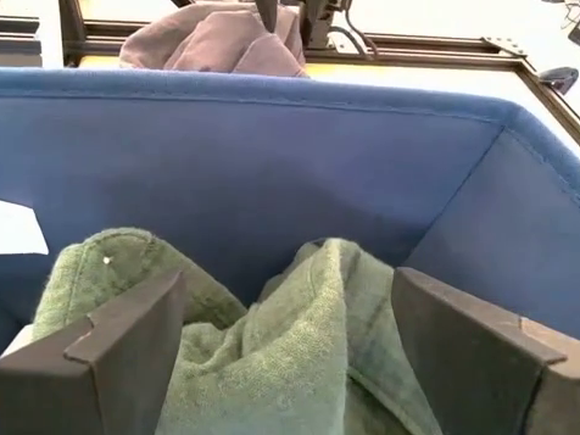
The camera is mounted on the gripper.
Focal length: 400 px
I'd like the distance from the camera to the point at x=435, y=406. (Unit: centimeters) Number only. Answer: 9.0
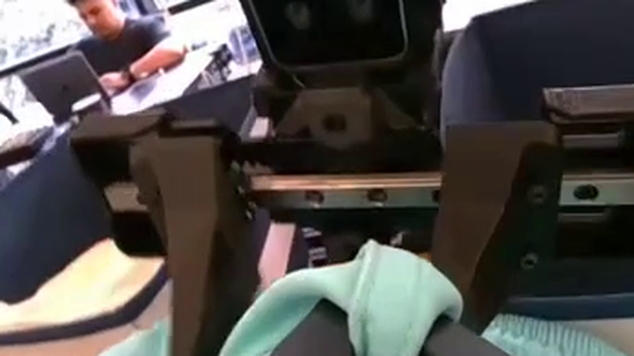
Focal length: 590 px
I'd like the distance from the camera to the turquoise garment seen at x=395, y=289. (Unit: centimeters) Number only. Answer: 9.0
